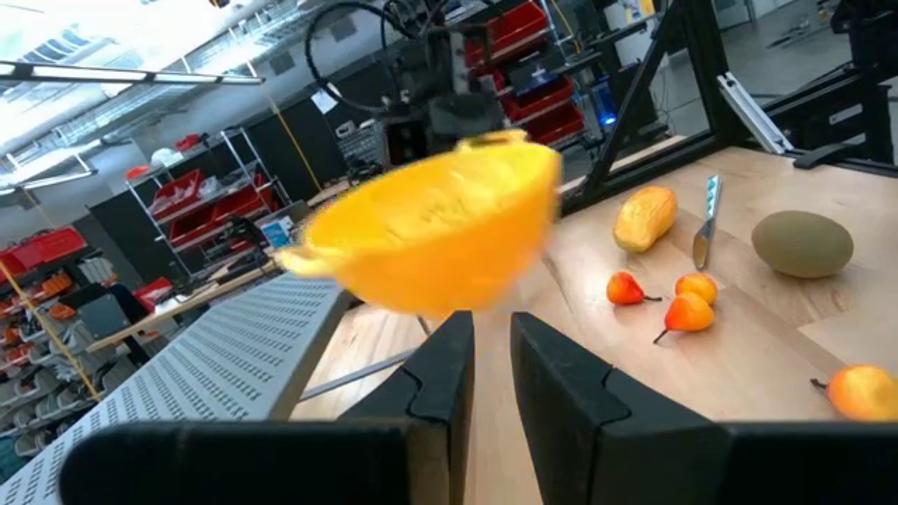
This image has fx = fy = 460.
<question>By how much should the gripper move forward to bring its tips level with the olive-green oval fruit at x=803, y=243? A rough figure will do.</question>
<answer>Something like 23 cm.</answer>
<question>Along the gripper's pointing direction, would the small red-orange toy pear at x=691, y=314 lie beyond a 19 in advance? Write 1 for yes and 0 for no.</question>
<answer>0</answer>
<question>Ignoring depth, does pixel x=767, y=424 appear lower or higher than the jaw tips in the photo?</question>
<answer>In the photo, pixel x=767, y=424 appears lower than the jaw tips.</answer>
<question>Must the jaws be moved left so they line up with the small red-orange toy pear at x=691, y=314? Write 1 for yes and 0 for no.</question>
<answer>0</answer>
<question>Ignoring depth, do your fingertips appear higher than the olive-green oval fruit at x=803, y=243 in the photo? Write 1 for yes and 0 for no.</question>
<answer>0.</answer>
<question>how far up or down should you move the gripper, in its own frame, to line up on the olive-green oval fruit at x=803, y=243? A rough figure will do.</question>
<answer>The up/down offset of the olive-green oval fruit at x=803, y=243 from the tool axis, in the gripper's own frame, is 5 cm down.</answer>
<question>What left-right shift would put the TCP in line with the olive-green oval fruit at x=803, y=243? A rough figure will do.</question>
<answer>About 26 cm right, I think.</answer>
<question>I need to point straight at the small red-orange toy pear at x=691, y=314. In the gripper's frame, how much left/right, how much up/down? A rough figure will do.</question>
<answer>It's 18 cm right and 11 cm down in the gripper's frame.</answer>
